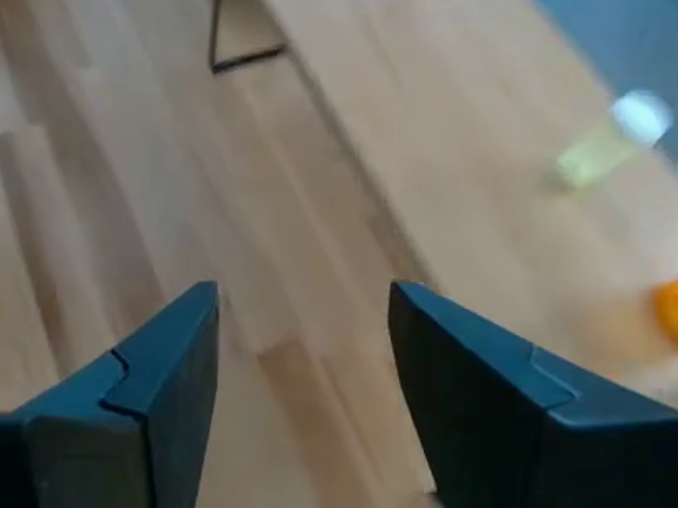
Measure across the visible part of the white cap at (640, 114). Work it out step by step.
True size ≈ 2.7 cm
Edges: (623, 97), (661, 135)
Size in pixels = √((661 − 623)² + (135 − 97)²) = 54 px
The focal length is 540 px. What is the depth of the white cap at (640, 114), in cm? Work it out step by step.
Distance from the camera = focal length × true size ÷ size in pixels = 540 × 2.7 ÷ 54 = 27.0 cm
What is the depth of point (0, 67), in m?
0.472
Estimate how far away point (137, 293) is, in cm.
40.2
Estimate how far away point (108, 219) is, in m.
0.425
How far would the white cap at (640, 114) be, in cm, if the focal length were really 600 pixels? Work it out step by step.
Distance from the camera = focal length × true size ÷ size in pixels = 600 × 2.7 ÷ 54 = 30.0 cm
